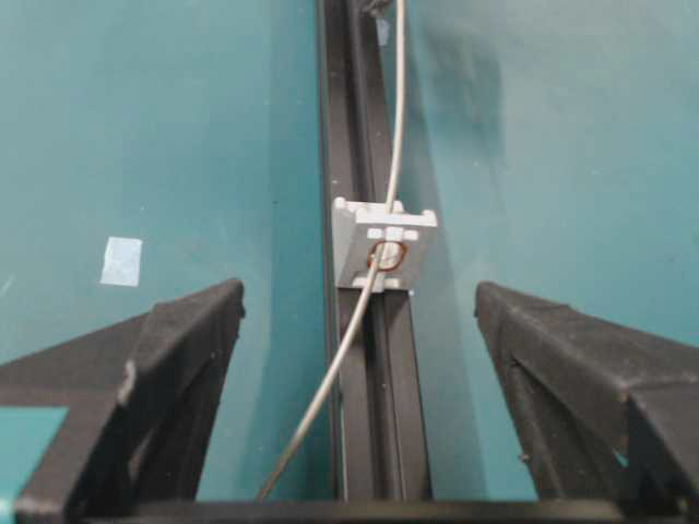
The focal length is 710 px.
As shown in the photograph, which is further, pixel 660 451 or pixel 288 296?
pixel 288 296

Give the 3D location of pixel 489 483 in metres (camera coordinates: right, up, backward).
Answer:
(0.040, -0.059, -0.197)

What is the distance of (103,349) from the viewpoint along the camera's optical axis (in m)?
0.10

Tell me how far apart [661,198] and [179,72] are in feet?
0.64

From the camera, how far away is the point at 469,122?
0.29 m

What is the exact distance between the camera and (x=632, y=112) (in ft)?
1.01

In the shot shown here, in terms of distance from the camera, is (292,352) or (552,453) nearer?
(552,453)

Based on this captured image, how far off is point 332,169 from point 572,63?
17.2 cm

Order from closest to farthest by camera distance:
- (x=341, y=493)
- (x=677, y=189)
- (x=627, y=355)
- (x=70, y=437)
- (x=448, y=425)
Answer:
(x=70, y=437) → (x=627, y=355) → (x=341, y=493) → (x=448, y=425) → (x=677, y=189)

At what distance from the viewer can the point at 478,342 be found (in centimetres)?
22.5

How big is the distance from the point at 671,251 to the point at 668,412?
0.664ft

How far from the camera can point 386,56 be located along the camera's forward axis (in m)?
0.30

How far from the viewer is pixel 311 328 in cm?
21.6

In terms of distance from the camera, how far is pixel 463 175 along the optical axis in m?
0.27

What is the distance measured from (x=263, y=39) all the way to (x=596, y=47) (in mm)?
158

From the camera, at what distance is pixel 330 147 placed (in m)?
0.21

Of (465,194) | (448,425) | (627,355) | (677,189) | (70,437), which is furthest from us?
(677,189)

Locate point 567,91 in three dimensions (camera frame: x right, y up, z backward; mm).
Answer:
(97, 79, -310)

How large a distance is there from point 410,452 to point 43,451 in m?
0.10

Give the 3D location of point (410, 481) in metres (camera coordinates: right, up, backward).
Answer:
(0.014, -0.046, -0.154)

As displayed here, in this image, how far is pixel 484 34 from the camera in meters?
0.32

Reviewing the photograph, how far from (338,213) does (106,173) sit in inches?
3.76

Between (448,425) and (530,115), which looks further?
(530,115)
